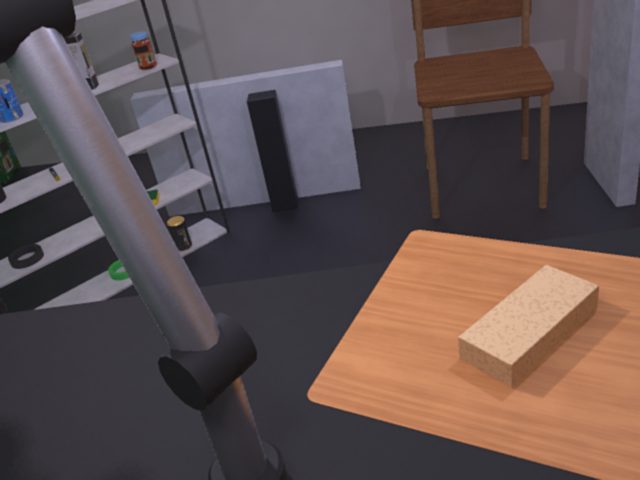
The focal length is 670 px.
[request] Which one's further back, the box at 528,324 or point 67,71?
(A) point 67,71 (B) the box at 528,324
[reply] B
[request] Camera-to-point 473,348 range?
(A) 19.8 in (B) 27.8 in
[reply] B
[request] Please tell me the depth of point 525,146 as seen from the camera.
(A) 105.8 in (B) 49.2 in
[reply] A
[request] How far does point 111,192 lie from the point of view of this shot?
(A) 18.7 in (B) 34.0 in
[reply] A
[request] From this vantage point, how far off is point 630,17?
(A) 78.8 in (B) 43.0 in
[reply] A
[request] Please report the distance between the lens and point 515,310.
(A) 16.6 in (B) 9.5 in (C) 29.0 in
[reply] C
